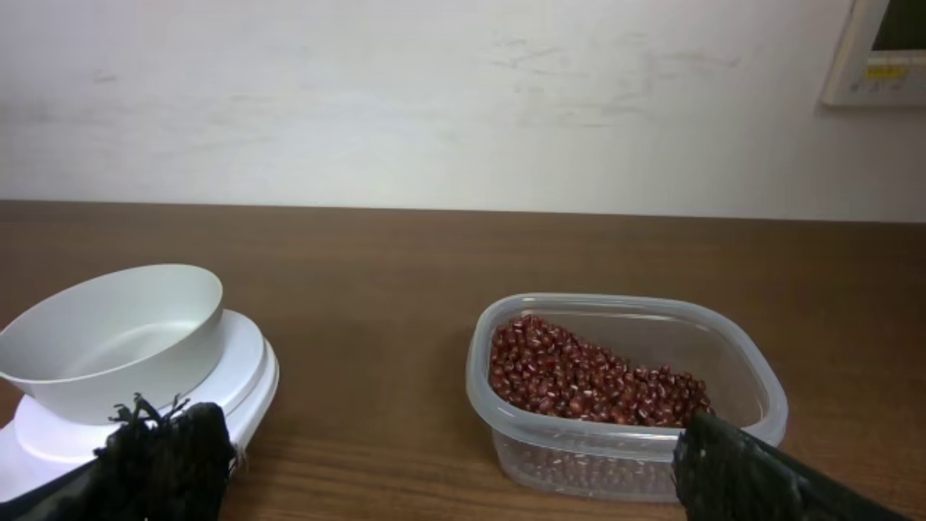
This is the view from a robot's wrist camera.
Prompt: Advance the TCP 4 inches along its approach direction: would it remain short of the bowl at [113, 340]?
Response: yes

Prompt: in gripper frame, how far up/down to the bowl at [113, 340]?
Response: 11.8 centimetres down

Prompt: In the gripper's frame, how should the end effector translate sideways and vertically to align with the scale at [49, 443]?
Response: 23.4 centimetres left; 13.5 centimetres down

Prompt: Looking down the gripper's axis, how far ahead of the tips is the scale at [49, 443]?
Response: 12.4 centimetres

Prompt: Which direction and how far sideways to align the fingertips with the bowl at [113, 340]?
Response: 24.5 centimetres left

